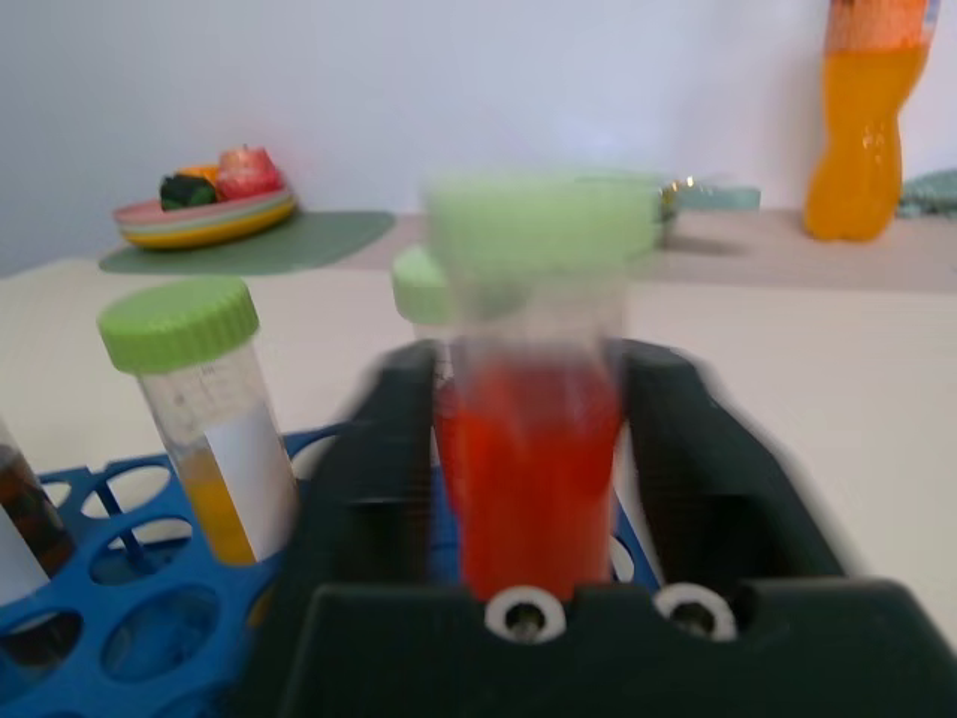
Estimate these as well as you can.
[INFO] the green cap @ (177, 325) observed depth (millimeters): 130
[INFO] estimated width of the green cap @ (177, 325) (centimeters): 3.3
